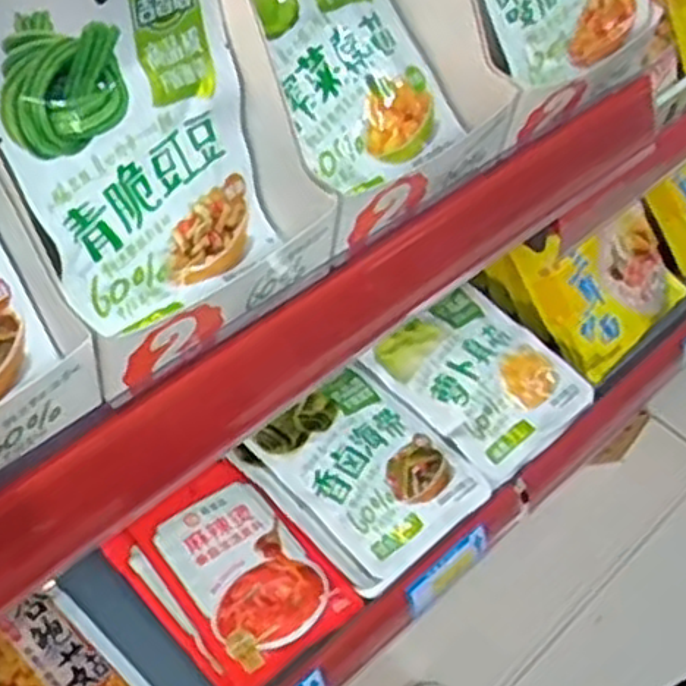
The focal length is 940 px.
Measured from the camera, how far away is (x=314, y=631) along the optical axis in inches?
26.94

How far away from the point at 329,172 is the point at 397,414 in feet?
1.341

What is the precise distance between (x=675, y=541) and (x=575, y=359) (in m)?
0.265

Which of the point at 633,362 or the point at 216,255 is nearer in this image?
the point at 216,255

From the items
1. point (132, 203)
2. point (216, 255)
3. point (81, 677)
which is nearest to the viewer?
point (132, 203)

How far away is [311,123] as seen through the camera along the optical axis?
412 millimetres

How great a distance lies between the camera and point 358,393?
2.641ft

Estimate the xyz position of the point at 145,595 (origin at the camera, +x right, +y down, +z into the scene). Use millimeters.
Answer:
(-147, 189, 689)

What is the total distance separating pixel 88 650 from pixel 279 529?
16.9 centimetres

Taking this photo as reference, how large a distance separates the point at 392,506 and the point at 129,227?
43.7 cm

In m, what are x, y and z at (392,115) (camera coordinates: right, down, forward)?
(0.022, -0.105, 0.437)

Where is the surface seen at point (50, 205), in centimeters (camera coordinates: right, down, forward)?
(-10.6, -5.0, 32.9)

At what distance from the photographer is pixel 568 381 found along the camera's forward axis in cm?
82.2

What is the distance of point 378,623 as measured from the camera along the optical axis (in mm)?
718

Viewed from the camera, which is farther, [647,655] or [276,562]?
[647,655]

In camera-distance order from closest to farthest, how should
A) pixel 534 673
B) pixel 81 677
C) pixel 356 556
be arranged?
1. pixel 81 677
2. pixel 356 556
3. pixel 534 673

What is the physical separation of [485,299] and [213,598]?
36.4cm

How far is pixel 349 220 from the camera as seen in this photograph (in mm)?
386

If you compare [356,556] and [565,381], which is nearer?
[356,556]

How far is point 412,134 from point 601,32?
11.1cm

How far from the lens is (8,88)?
0.308m

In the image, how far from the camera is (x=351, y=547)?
71.7 centimetres

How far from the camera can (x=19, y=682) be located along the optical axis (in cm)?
62.2
